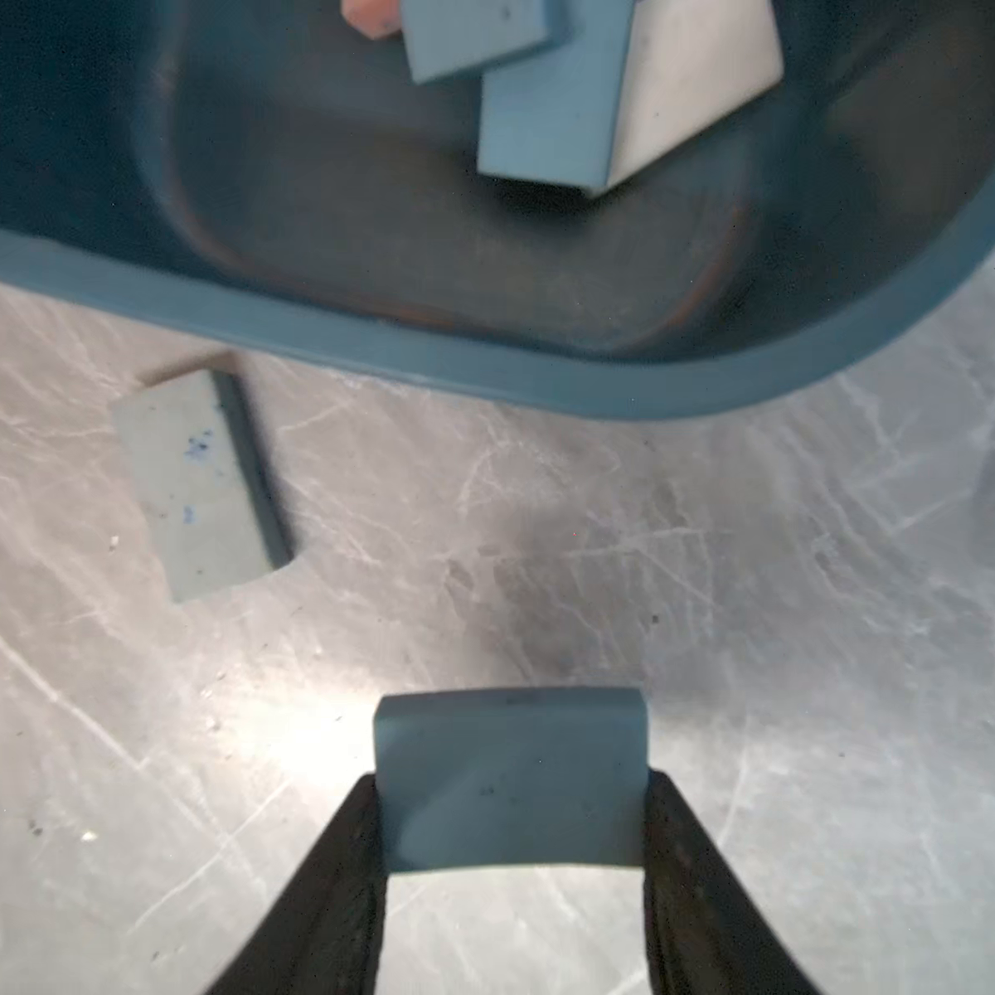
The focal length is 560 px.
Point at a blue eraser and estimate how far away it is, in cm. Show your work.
Location: (552, 98)
Edge pixels: (485, 77), (619, 95)
Span in the image = √((619 − 485)² + (95 − 77)²) = 135 px
Actual span ≈ 2.4 cm
Depth = focal length × actual span / span in the image = 560 × 2.4 / 135 = 10.0 cm
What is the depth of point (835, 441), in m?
0.13
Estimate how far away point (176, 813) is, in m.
0.14
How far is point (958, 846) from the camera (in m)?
0.13
